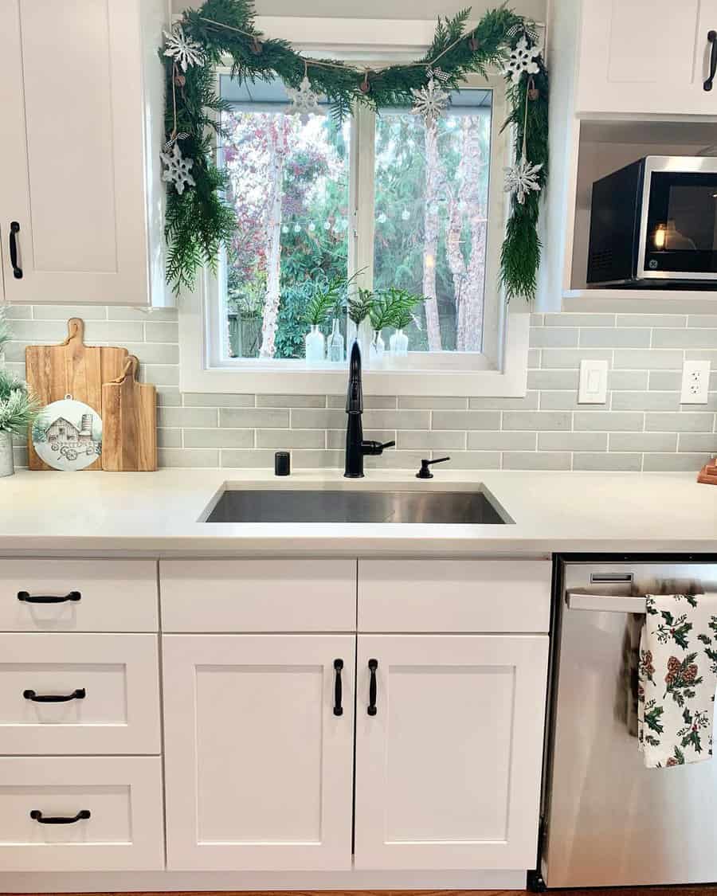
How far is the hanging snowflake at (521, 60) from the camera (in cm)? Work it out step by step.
Edges: (537, 46), (508, 81)
Actual size ≈ 12.2 cm
Size in the image = √((537 - 508)² + (81 - 46)²) = 45 px
Focal length ≈ 700 px
Distance from the camera = focal length × actual size / size in the image = 700 × 12.2 / 45 = 189.8 cm
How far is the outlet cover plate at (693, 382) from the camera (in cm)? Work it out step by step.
Edges: (697, 360), (693, 405)
Actual size ≈ 13.5 cm
Size in the image = √((697 - 693)² + (405 - 360)²) = 45 px
Distance from the camera = focal length × actual size / size in the image = 700 × 13.5 / 45 = 210.0 cm
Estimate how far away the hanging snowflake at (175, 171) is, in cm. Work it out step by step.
Edges: (173, 141), (181, 194)
Actual size ≈ 14.2 cm
Size in the image = √((181 - 173)² + (194 - 141)²) = 54 px
Distance from the camera = focal length × actual size / size in the image = 700 × 14.2 / 54 = 184.1 cm
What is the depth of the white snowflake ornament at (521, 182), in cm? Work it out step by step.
Edges: (522, 155), (522, 204)
Actual size ≈ 13.1 cm
Size in the image = 204 - 155 = 49 px
Distance from the camera = focal length × actual size / size in the image = 700 × 13.1 / 49 = 187.1 cm
